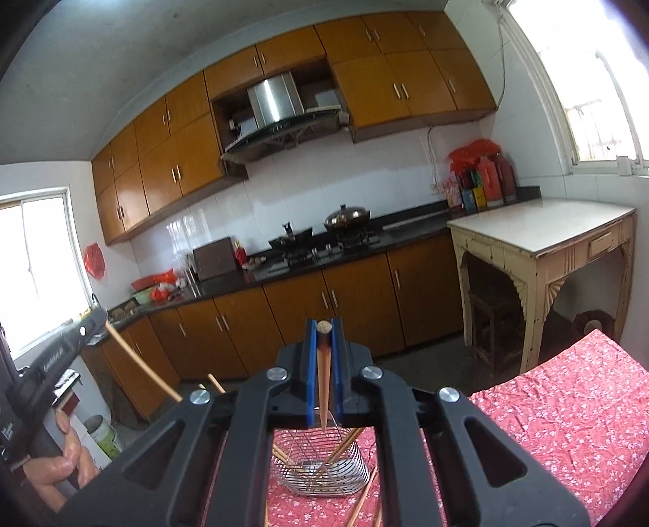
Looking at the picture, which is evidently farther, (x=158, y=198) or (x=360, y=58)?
(x=158, y=198)

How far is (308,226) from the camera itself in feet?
6.254

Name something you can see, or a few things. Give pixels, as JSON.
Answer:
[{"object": "red floral tablecloth", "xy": [567, 414]}]

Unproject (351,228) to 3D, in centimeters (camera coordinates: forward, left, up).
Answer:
(156.4, -17.7, 22.4)

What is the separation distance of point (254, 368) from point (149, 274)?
1.615 metres

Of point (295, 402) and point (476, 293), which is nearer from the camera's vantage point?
point (295, 402)

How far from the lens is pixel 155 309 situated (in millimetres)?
1615

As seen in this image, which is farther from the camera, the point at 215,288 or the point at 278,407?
the point at 215,288

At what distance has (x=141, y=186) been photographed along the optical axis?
1588 mm

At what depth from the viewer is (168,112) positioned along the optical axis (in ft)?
4.653

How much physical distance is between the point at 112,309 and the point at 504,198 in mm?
3394

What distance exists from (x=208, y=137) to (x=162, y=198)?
0.603 meters

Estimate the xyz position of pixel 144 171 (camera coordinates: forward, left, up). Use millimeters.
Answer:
(1554, 1478, 766)

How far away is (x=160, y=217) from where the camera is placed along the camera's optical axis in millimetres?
1861

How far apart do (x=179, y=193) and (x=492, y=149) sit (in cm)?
233.6

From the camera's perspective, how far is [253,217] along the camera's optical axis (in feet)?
6.355

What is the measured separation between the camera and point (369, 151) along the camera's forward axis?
1731 millimetres

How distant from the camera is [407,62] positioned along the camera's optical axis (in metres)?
1.200
